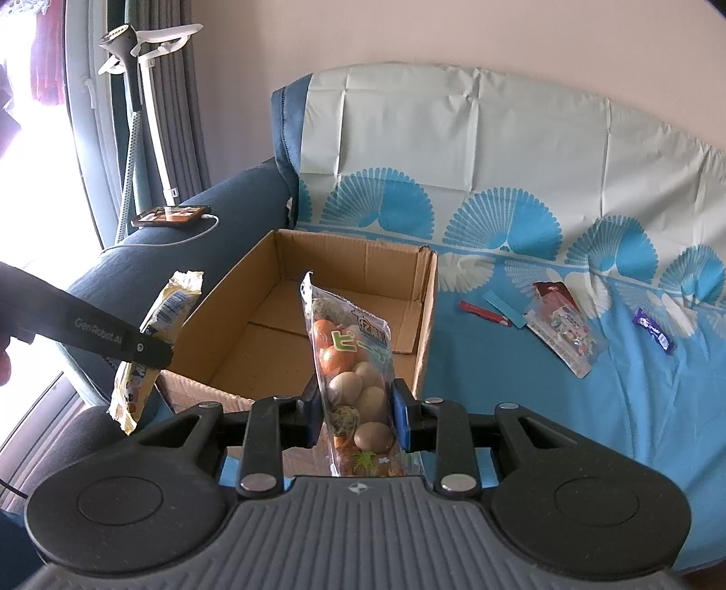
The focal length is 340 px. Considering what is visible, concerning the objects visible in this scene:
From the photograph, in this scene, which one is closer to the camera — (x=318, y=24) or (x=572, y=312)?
(x=572, y=312)

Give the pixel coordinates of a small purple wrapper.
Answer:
(655, 332)

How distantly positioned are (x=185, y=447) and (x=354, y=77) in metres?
0.827

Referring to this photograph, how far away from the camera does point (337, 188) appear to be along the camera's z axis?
780mm

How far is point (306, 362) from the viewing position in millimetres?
470

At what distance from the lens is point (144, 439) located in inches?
2.62

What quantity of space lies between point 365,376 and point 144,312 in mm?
425

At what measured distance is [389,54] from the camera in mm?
718

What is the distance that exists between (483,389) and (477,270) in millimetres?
314

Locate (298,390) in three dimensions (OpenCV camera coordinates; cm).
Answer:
(-8.1, 11.4, 42.9)

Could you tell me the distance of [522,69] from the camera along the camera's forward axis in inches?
24.41

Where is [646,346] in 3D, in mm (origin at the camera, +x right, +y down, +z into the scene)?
(564, 83, 487)

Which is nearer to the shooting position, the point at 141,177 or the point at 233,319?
the point at 233,319

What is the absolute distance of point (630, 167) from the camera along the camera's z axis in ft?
1.813

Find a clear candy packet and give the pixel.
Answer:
[567, 327]

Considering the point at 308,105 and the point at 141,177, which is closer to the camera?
the point at 308,105

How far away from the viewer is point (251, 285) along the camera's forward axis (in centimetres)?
52.6

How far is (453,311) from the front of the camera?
596mm

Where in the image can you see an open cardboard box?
[424,309]

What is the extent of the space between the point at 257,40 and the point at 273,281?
2.654 feet

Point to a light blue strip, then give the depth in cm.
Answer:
[504, 309], 59.6 cm
